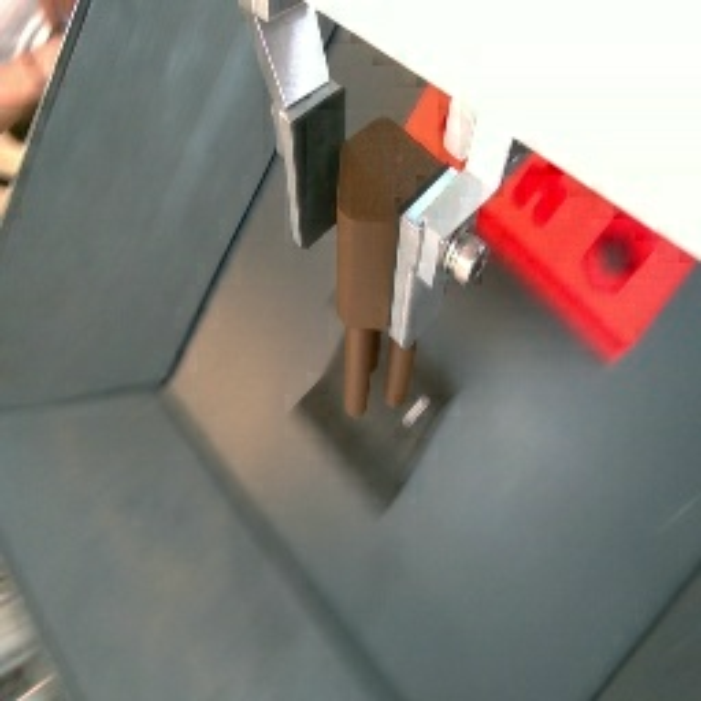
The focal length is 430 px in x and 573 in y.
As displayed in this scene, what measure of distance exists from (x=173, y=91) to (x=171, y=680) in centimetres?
44.2

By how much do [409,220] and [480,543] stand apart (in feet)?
1.107

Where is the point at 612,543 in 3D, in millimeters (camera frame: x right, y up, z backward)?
(227, -122, -356)

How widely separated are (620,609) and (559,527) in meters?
0.064

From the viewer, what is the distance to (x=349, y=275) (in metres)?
0.143

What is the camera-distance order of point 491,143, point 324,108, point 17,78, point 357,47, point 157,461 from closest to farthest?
point 491,143 < point 324,108 < point 357,47 < point 157,461 < point 17,78

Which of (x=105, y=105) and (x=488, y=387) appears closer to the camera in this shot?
(x=488, y=387)

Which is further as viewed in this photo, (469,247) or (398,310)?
(398,310)

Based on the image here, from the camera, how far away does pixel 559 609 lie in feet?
1.211

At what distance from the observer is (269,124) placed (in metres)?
0.476

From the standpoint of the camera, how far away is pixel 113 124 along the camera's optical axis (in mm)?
442

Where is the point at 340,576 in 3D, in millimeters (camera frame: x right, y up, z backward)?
(-2, -179, -449)

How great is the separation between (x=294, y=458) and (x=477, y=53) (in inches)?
16.76

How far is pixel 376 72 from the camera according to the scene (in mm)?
448

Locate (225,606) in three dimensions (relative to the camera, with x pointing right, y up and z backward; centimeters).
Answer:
(-12.0, -19.8, -43.6)

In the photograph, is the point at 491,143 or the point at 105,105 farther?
the point at 105,105

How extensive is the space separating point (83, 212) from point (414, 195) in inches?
17.94

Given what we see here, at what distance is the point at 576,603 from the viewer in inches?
14.35

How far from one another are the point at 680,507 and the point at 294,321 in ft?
1.221

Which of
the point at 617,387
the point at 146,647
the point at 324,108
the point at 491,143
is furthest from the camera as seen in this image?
the point at 146,647

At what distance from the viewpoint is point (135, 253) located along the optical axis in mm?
485

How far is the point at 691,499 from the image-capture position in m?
0.336

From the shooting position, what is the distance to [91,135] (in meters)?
0.441
